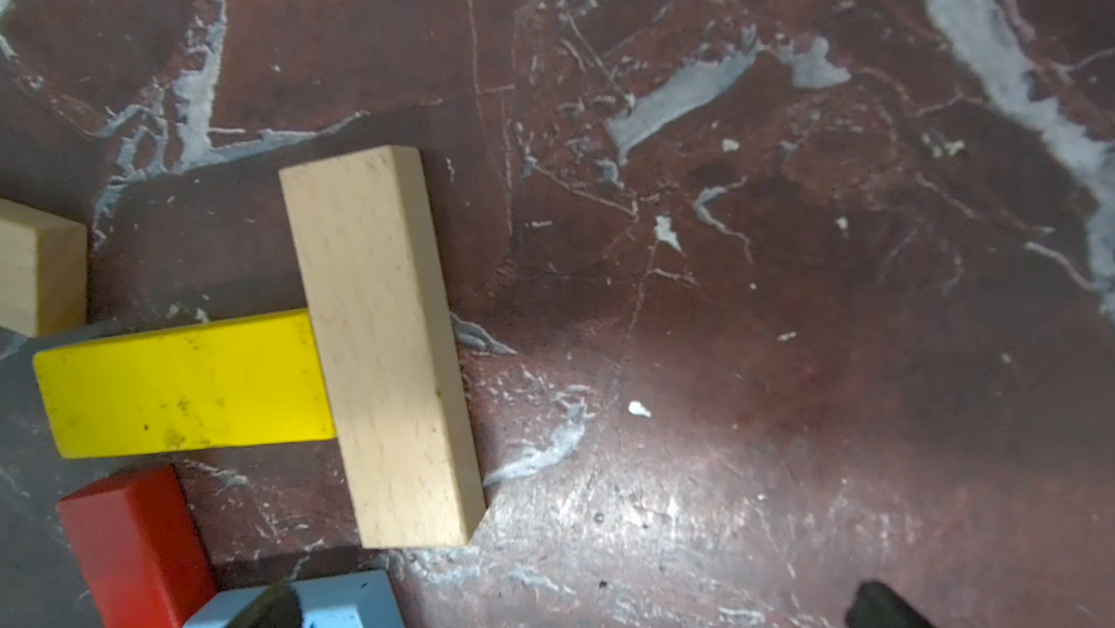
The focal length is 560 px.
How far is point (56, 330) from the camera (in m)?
0.159
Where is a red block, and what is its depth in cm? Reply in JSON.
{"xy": [127, 517], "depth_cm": 15.7}
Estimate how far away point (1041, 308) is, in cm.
11.3
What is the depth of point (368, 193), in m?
0.125
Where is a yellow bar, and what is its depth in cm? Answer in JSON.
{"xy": [226, 382], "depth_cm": 14.2}
